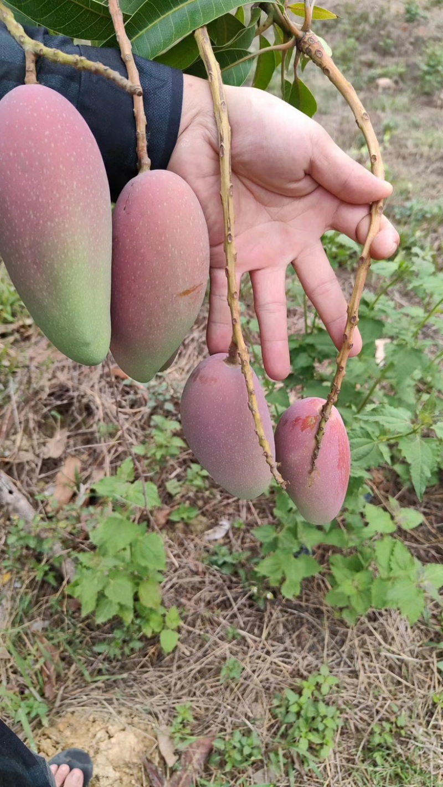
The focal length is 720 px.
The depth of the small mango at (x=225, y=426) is 505 millimetres.
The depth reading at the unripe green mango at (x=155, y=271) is 448 millimetres.
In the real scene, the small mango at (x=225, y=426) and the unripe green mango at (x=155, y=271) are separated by 123 millimetres, point to point.
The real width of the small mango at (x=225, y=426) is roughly 62 millimetres.
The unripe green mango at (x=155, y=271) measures 60 millimetres across.
